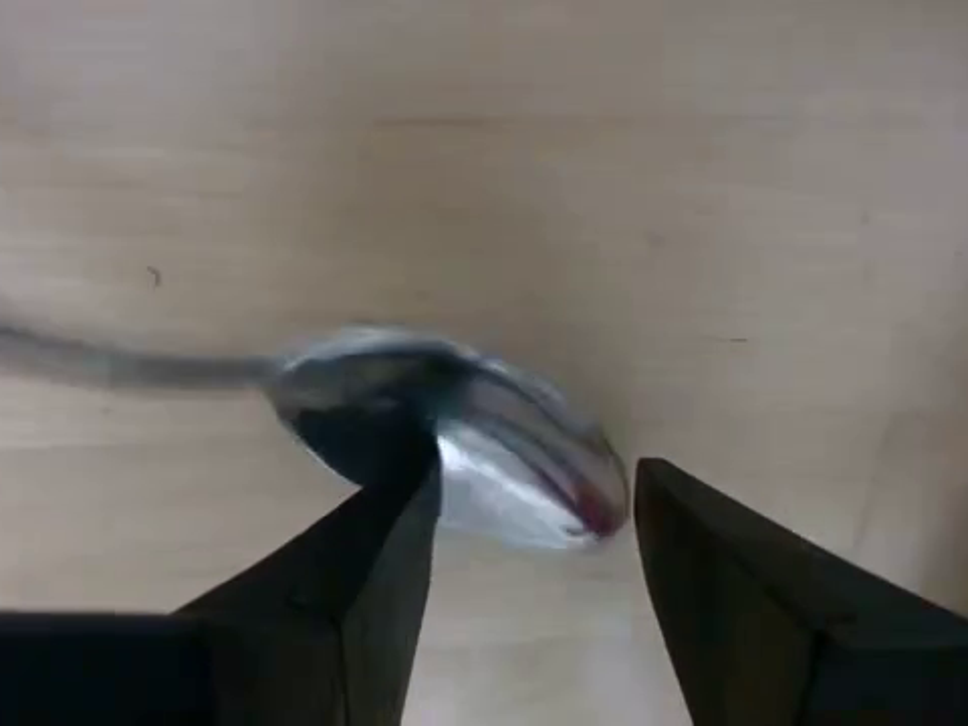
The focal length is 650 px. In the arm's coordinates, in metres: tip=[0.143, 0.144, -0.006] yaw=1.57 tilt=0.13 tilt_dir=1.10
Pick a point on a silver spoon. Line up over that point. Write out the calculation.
Silver spoon: pixel (432, 426)
Spot straight below the gripper: (535, 476)
Offset right in the image ≈ -0.017 m
Offset up in the image ≈ 0.011 m
Image right, in the arm's axes = (cos(yaw), sin(yaw)) = (cos(1.57), sin(1.57)) = (0.001, 1.000)
Image up, in the arm's axes = (-sin(yaw), cos(yaw)) = (-1.000, 0.001)
Move = offset right × image right + offset up × image up = -0.017 × (0.001, 1.000) + 0.011 × (-1.000, 0.001) = (-0.011, -0.017) m
New position = tip + move = (0.143, 0.144) + (-0.011, -0.017) = (0.132, 0.127) m
Distance to move = √((-0.011)² + (-0.017)²) = 0.02025 m
Lined up to begin with (within 0.02 m)? 0.02025 ≥ 0.02, so no
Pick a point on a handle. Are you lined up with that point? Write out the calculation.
Handle: pixel (9, 341)
Spot straight below the gripper: (535, 476)
Offset right in the image ≈ -0.080 m
Offset up in the image ≈ 0.025 m
Image right, in the arm's axes = (cos(yaw), sin(yaw)) = (cos(1.57), sin(1.57)) = (0.001, 1.000)
Image up, in the arm's axes = (-sin(yaw), cos(yaw)) = (-1.000, 0.001)
Move = offset right × image right + offset up × image up = -0.080 × (0.001, 1.000) + 0.025 × (-1.000, 0.001) = (-0.025, -0.080) m
New position = tip + move = (0.143, 0.144) + (-0.025, -0.080) = (0.118, 0.064) m
Distance to move = √((-0.025)² + (-0.080)²) = 0.084 m
Lined up (within 0.02 m)? 0.084 ≥ 0.02, so no
